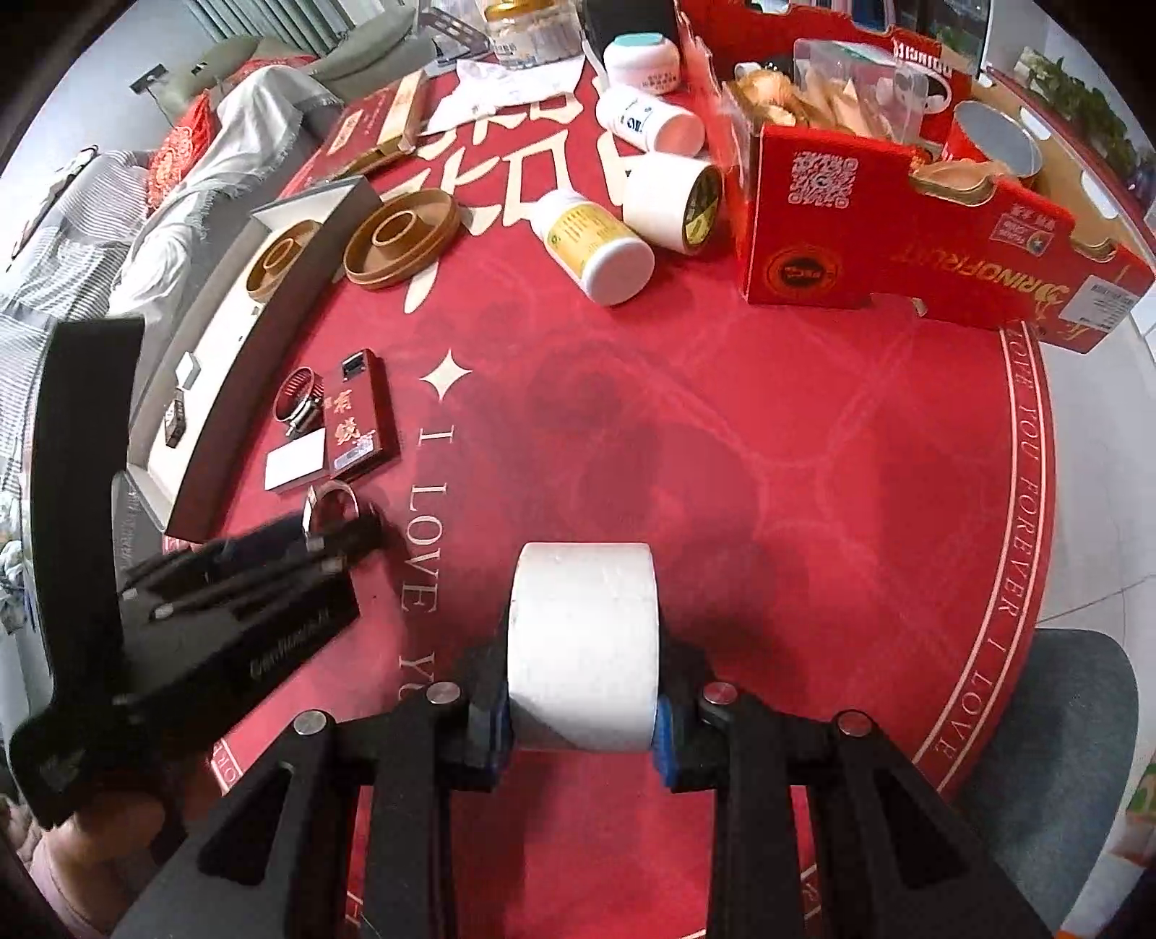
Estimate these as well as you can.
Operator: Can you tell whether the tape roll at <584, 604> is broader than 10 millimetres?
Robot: Yes.
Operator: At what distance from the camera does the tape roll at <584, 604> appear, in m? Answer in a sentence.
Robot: The distance between the lens and the tape roll at <584, 604> is 0.083 metres.
